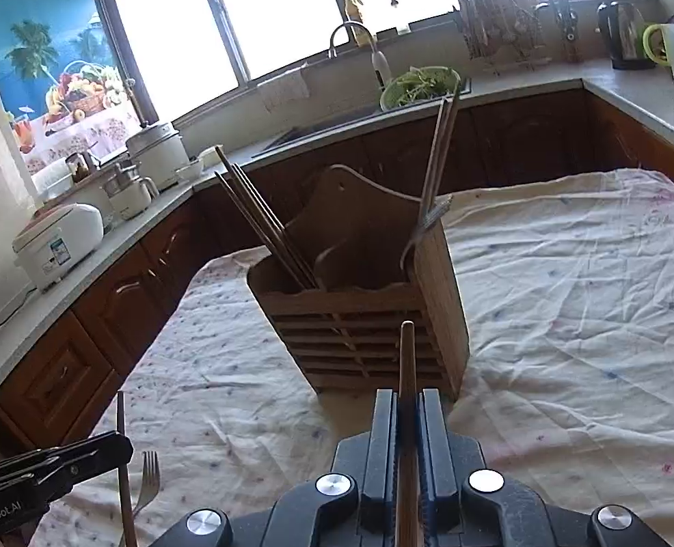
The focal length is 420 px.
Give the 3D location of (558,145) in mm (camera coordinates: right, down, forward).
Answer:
(657, -399, 1107)

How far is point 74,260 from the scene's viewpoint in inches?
48.63

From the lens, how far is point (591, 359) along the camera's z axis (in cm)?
28.6

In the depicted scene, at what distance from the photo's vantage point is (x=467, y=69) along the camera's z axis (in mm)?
1493

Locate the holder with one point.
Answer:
[365, 321]

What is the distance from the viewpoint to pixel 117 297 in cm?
119.0

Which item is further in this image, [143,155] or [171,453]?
[143,155]

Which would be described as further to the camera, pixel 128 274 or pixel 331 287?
pixel 128 274

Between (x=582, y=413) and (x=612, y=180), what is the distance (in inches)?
15.05

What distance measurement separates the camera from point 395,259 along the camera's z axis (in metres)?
0.33

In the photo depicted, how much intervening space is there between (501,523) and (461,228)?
1.678 ft

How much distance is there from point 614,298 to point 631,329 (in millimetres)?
46

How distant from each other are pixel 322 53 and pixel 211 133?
0.69 m

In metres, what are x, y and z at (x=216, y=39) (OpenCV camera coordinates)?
(-0.682, -1.233, 1.934)

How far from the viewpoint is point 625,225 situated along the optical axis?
408mm

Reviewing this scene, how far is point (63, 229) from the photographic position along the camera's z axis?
1.18 metres

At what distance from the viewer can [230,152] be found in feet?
6.40

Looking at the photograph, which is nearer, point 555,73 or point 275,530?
point 275,530
